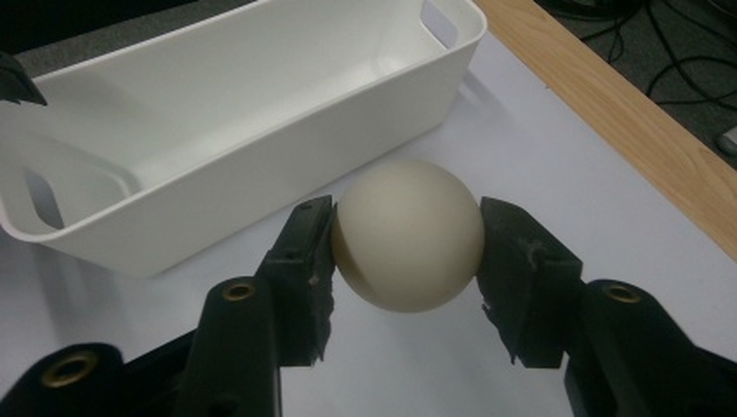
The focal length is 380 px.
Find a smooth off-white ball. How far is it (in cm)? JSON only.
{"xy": [407, 226], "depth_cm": 7.9}
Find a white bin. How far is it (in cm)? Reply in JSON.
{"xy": [204, 125], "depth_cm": 28.3}
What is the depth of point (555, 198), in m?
0.288
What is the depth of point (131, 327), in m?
0.239
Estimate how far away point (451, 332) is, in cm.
24.4
